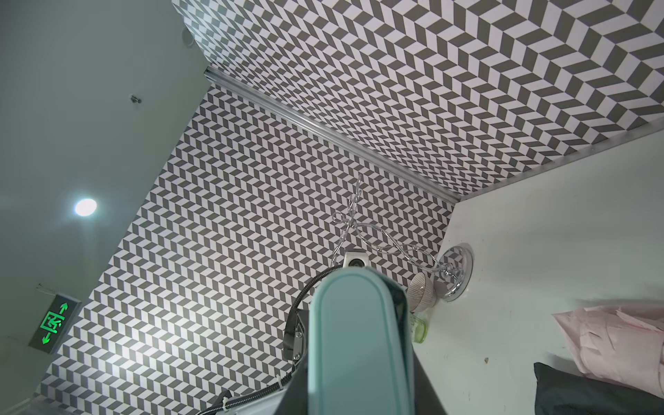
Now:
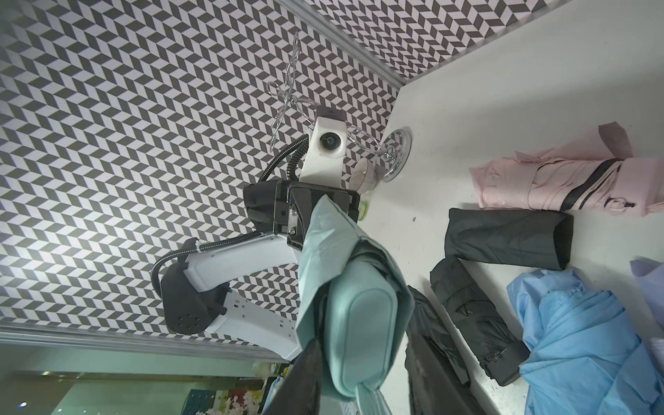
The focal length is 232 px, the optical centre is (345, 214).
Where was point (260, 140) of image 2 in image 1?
[323, 255]
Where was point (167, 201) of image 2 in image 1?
[234, 309]
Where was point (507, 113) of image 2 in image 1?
[590, 246]
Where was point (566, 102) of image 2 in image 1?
out of view
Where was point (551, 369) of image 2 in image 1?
out of view
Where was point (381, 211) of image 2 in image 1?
[444, 338]
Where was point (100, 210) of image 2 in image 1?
[182, 314]
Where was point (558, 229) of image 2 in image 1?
out of view
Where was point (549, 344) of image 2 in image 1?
out of view
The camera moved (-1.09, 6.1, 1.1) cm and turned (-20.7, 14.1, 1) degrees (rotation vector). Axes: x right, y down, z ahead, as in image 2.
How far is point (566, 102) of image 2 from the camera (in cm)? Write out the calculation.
In image 1: out of view, so can't triangulate
Depth ~ 31.5 cm
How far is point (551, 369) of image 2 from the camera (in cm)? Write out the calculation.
In image 1: out of view, so can't triangulate
Depth ~ 19.8 cm
